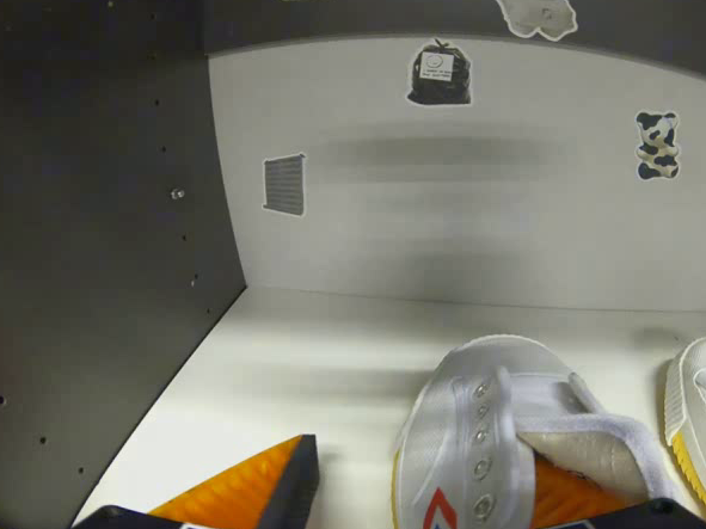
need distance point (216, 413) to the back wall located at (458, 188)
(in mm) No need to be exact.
~193 mm
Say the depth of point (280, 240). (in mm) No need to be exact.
Approximately 258 mm.
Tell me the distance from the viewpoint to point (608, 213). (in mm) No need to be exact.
199 mm.
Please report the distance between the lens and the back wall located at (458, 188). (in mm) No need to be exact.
212 mm.
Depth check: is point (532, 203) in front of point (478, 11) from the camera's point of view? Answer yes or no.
No
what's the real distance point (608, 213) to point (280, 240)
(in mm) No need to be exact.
Best guess: 218 mm.
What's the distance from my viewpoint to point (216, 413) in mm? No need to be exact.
173 mm from the camera.
